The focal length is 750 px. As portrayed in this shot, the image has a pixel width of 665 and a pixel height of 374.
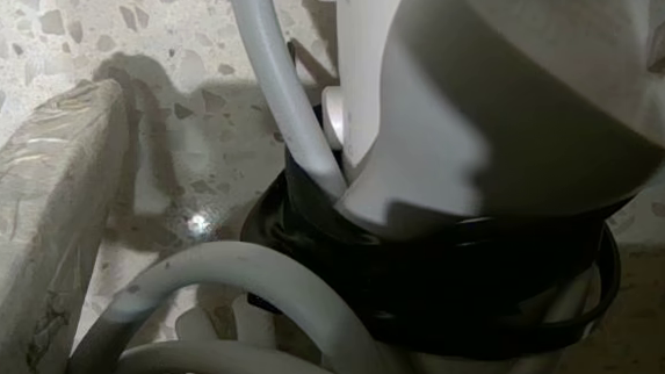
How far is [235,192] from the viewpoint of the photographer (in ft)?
0.47

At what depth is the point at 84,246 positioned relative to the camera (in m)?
0.10

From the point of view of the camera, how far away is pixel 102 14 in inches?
5.01

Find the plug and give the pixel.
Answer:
(536, 88)

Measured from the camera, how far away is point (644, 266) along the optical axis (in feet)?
0.48

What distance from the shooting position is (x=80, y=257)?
0.331ft

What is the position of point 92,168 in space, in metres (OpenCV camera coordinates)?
(-0.034, -0.003, 0.107)

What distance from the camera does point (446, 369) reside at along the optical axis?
0.11 meters

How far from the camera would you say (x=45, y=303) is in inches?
3.52

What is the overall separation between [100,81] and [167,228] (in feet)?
0.10

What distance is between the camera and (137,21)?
12.8 centimetres

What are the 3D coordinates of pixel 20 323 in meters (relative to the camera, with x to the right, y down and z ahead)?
(-0.034, 0.015, 0.083)
